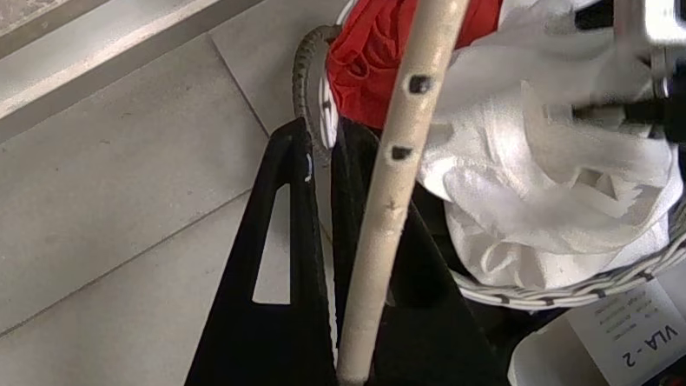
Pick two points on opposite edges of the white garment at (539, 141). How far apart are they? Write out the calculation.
Real size ≈ 21.5 cm
Opposite edges: (501, 17), (583, 279)
Apparent size = √((583 - 501)² + (279 - 17)²) = 275 px
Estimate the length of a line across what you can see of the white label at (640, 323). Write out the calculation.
Real size ≈ 9.7 cm
Opposite edges: (591, 356), (672, 304)
Apparent size = √((672 - 591)² + (356 - 304)²) = 96 px
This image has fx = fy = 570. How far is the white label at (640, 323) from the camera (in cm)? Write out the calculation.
Distance from the camera = focal length · real size / apparent size = 570 · 9.7 / 96 = 57.6 cm
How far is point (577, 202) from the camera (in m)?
0.404
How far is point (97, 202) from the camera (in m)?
0.810
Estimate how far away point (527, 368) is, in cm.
54.5
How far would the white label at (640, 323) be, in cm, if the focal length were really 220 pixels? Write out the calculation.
Distance from the camera = focal length · real size / apparent size = 220 · 9.7 / 96 = 22.2 cm
